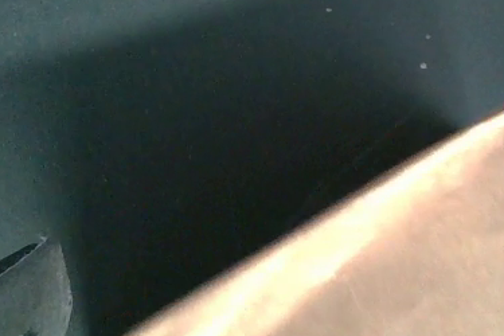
**Question:** In 3D, how far are the fingertips from the brown paper bag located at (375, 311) (centimeters)? Digits only.
**Answer:** 6.5

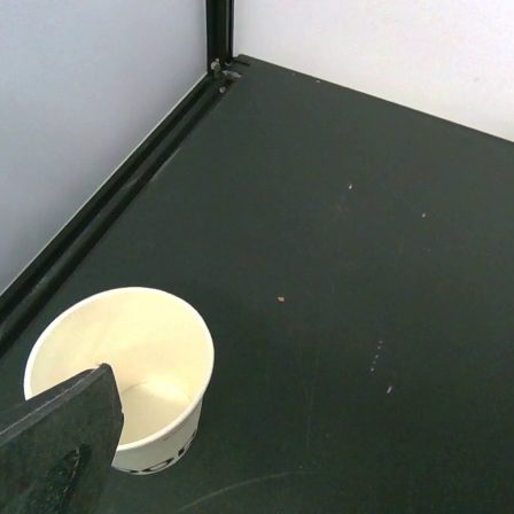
**Question:** In 3D, how far are the fingertips from the unlidded cream paper cup (centimeters)? Digits only.
**Answer:** 21.0

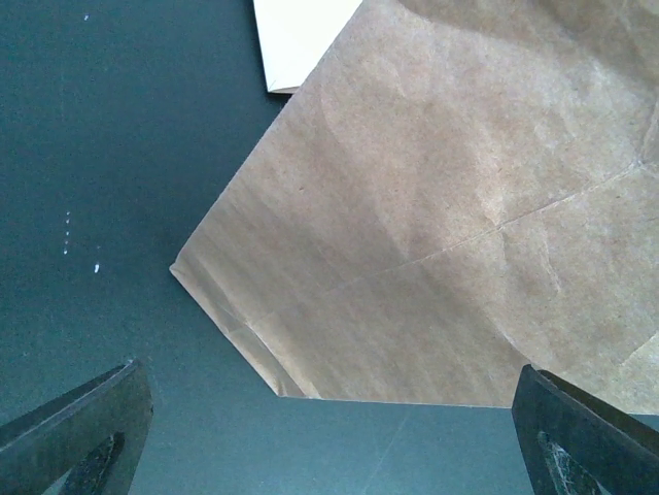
**Question:** In 3D, how far are the fingertips from the brown paper bag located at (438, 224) (centimeters)? Digits only.
**Answer:** 5.0

